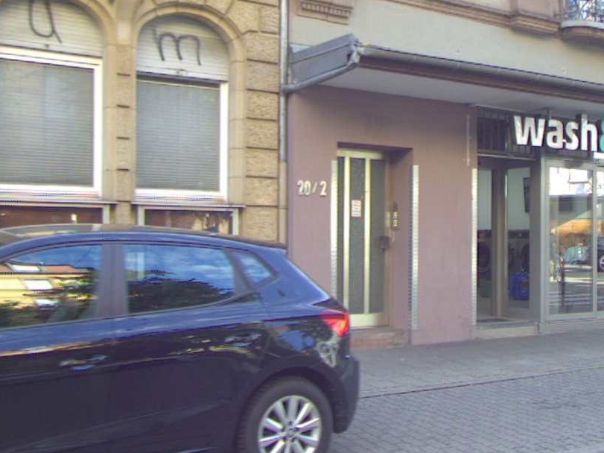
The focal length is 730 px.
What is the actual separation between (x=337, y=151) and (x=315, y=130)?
0.70 meters

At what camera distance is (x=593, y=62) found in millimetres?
10952

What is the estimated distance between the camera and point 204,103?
8.37 meters

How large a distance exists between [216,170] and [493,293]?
4804 millimetres

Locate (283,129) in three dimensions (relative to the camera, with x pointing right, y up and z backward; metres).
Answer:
(-0.20, 1.07, -8.39)

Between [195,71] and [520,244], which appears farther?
[520,244]

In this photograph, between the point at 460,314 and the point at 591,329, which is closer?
the point at 460,314

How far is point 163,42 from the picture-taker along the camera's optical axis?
316 inches

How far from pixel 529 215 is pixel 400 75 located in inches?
131

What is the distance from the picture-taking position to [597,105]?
32.5 ft

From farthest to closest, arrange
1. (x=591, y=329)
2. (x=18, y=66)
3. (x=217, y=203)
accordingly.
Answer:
1. (x=591, y=329)
2. (x=217, y=203)
3. (x=18, y=66)

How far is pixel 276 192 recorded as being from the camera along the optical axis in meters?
8.39

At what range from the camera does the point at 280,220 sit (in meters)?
8.39

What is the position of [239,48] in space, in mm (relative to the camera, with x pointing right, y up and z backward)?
(-696, 1915, -8217)

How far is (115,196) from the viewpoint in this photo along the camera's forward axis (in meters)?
7.54

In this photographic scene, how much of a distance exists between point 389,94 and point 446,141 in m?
1.07

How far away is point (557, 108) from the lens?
10.2 meters

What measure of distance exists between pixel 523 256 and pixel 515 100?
219 cm

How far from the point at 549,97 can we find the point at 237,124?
13.5 feet

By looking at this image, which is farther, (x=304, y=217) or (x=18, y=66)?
(x=304, y=217)

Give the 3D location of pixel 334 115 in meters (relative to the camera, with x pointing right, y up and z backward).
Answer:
(0.39, 1.26, -8.65)

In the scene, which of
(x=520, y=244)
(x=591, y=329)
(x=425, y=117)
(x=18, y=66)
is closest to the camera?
(x=18, y=66)

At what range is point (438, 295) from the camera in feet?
30.6
